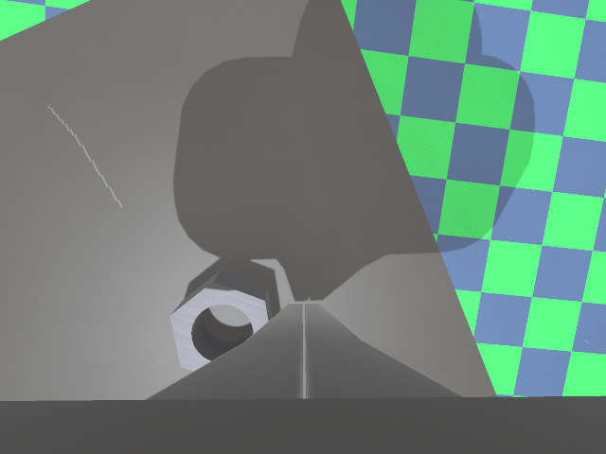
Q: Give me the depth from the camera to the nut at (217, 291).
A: 5.9 inches
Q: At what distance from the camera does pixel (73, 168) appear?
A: 6.3 inches
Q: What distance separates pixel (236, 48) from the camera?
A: 6.2 inches
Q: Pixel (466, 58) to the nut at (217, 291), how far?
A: 5.8 inches
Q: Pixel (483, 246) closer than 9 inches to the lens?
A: Yes
